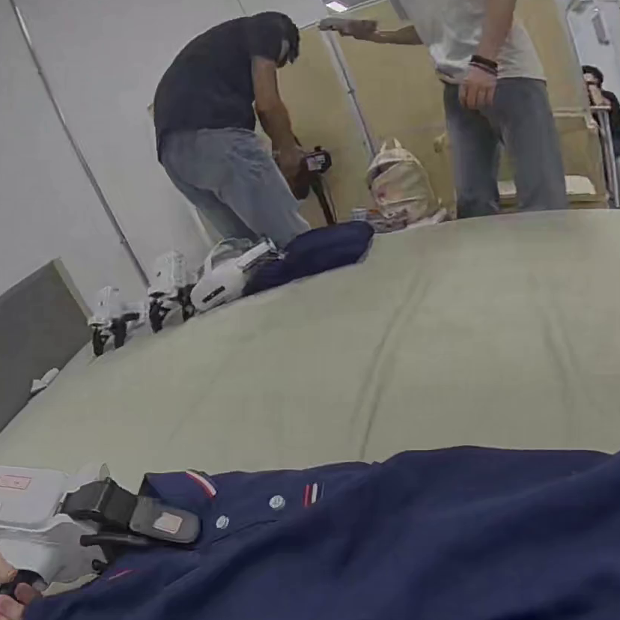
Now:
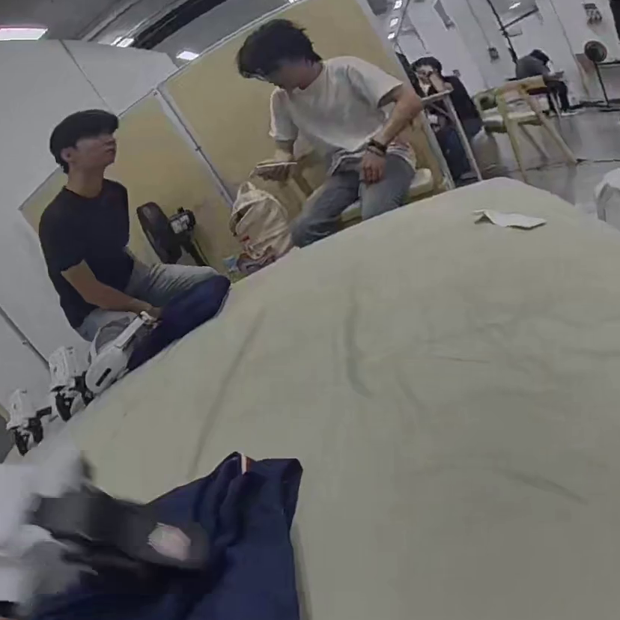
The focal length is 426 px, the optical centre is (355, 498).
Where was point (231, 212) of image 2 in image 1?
[370, 164]
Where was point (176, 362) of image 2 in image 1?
[310, 299]
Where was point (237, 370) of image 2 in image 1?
[405, 329]
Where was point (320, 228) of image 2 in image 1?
[469, 205]
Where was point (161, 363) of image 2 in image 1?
[288, 297]
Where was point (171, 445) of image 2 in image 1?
[317, 393]
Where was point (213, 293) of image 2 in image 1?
[356, 237]
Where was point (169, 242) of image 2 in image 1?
[300, 177]
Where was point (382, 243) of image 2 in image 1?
[565, 242]
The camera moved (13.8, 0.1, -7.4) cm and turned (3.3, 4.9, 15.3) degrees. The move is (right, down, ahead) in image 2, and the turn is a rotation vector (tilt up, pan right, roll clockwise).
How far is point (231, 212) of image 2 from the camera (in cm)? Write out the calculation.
Same point in image 1: (370, 164)
Lens distortion: too large to triangulate
Estimated depth ≈ 171.5 cm
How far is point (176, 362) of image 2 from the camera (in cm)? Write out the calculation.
Same point in image 1: (310, 299)
Lens distortion: too large to triangulate
Estimated depth ≈ 80.0 cm
